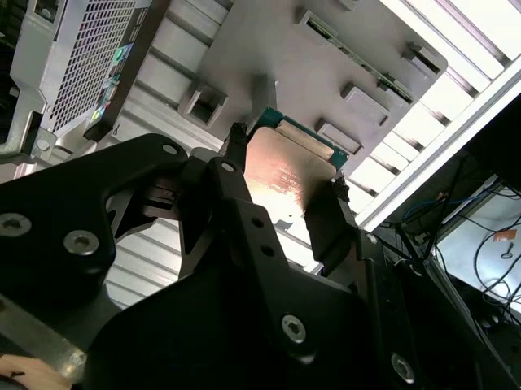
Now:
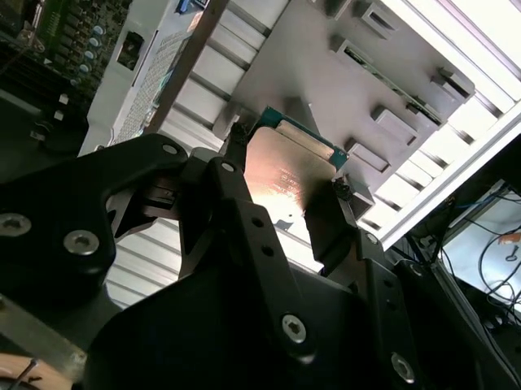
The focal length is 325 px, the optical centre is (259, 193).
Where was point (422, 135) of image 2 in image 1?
[395, 114]
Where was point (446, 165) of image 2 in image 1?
[422, 148]
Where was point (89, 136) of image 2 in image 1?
[20, 101]
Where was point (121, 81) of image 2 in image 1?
[42, 35]
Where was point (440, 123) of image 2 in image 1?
[411, 101]
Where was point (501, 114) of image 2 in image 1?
[477, 93]
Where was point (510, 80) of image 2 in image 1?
[485, 56]
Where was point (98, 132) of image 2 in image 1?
[28, 95]
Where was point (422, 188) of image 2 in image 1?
[399, 172]
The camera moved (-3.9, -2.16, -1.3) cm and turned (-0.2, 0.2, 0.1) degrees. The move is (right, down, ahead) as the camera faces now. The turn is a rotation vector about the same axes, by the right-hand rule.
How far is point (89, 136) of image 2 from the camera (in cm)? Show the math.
Match in image 1: (20, 101)
Lens distortion: small
Corrected for the turn = (20, 101) rotated by (0.2, -0.2, -0.1) degrees = (18, 100)
Shift in x = 18 - 89 = -71 px
Pixels from centre = 18 - 259 = -241 px
Depth = (focal length * move right - pixels from centre * move ahead) / shift = (325 * (-3.9) - (-241) * (-1.3)) / (-71) = (-1267.5 - 313.3) / (-71) = -1580.8 / (-71) = 22.3 cm
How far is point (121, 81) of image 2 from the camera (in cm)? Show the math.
Match in image 1: (42, 35)
Lens distortion: small
Corrected for the turn = (42, 35) rotated by (0.2, -0.2, -0.1) degrees = (40, 34)
Shift in x = 40 - 121 = -81 px
Pixels from centre = 40 - 259 = -219 px
Depth = (focal length * move right - pixels from centre * move ahead) / shift = (325 * (-3.9) - (-219) * (-1.3)) / (-81) = (-1267.5 - 284.7) / (-81) = -1552.2 / (-81) = 19.2 cm
